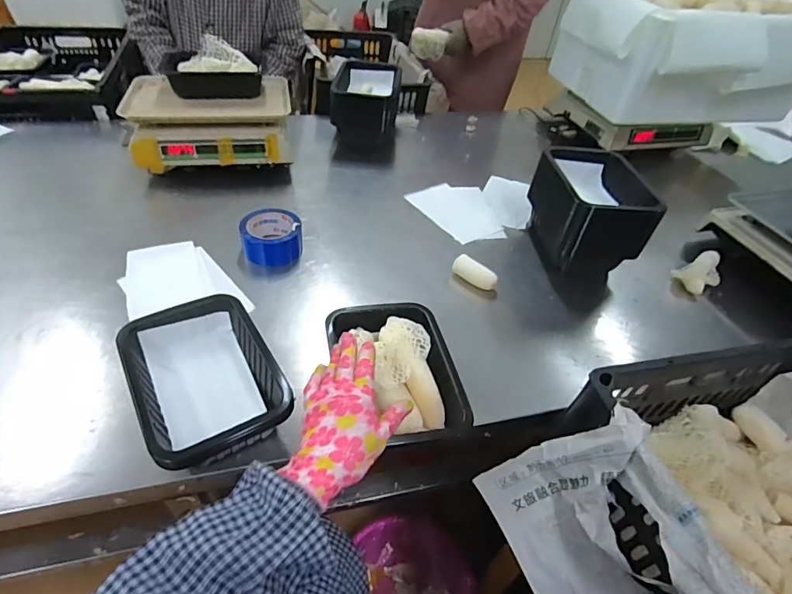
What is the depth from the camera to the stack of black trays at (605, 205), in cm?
82.3
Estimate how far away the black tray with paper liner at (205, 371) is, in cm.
54.6
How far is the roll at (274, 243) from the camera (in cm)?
79.0
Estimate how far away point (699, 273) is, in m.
0.826
